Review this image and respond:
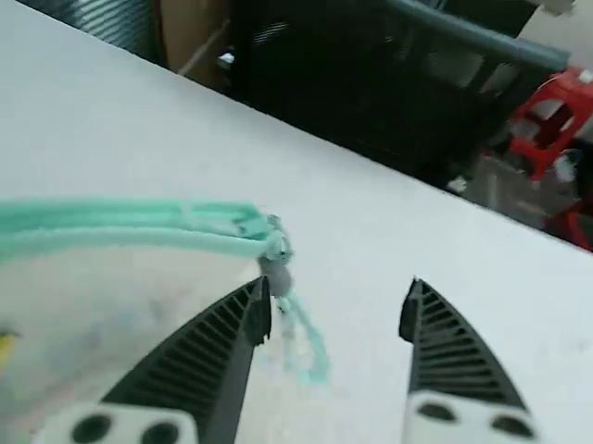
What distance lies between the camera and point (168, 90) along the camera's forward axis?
0.52 m

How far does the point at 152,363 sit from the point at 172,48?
1232 millimetres

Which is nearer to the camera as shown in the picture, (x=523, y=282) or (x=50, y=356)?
(x=50, y=356)

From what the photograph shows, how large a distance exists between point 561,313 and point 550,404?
11.2cm

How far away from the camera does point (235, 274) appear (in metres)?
0.39

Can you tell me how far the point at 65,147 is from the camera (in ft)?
1.42

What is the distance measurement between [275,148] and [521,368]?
13.76 inches

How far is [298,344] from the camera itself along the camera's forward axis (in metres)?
0.37

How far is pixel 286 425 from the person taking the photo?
0.32m

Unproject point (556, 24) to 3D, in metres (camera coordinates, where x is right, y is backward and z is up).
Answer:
(0.995, -1.652, 0.785)

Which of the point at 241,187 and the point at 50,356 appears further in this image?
the point at 241,187

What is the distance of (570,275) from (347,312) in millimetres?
286

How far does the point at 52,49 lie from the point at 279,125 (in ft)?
0.95

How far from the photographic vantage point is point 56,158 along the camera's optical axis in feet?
1.39

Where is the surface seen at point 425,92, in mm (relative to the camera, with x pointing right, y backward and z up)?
(167, -579, 181)

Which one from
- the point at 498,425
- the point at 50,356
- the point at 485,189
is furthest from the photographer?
the point at 485,189

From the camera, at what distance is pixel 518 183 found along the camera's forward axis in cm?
177.0

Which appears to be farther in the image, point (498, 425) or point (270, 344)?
point (270, 344)

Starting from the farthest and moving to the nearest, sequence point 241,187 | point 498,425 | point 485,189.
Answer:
point 485,189 > point 241,187 > point 498,425

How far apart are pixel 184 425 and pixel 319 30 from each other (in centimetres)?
56.2

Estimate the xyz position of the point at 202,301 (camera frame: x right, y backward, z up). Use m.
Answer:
(-0.091, -0.369, -0.070)

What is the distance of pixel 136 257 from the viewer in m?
0.38

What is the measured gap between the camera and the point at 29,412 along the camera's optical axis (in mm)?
293
